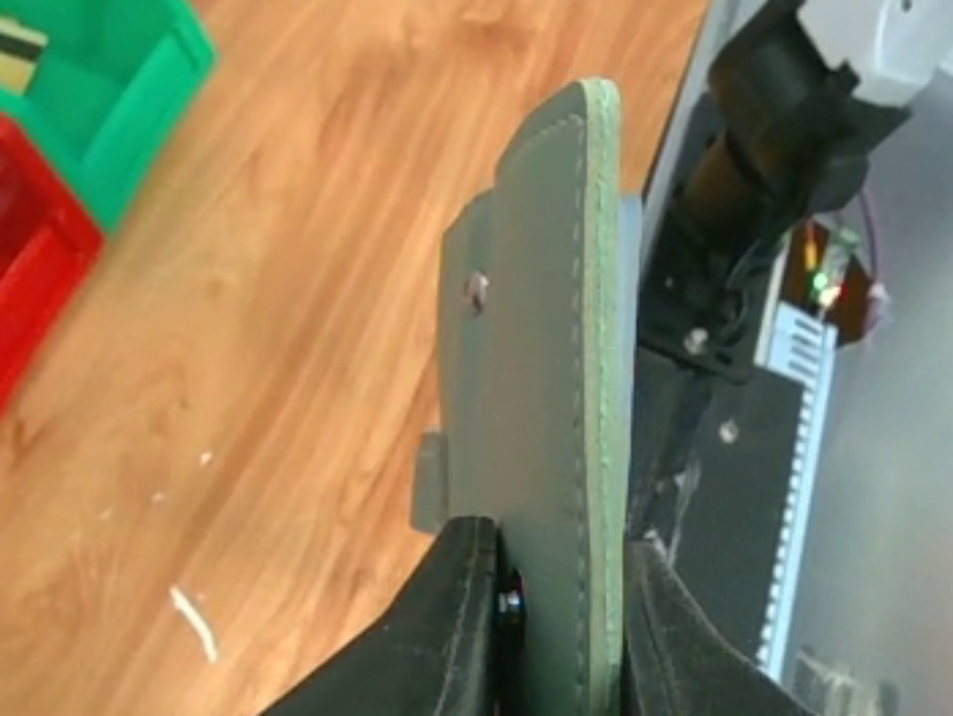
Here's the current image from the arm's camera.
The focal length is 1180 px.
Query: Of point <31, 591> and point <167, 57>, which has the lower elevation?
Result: point <31, 591>
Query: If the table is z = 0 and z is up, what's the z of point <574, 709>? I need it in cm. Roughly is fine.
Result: approx. 36 cm
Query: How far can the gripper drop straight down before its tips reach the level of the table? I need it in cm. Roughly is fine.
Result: approx. 33 cm
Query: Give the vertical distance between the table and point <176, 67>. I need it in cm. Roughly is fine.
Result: approx. 4 cm
